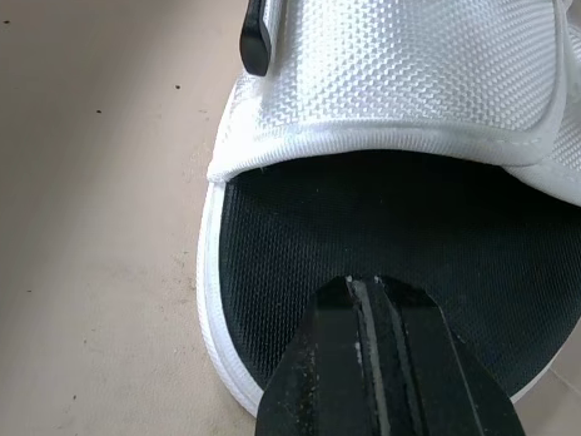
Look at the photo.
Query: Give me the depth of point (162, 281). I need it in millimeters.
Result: Depth: 106 mm.
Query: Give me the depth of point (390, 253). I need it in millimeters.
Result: Depth: 108 mm.
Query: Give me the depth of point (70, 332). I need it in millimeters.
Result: Depth: 99 mm.
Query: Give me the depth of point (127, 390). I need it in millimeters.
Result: Depth: 95 mm.
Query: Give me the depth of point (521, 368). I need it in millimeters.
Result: Depth: 107 mm.
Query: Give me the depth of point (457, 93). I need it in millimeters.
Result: Depth: 94 mm.
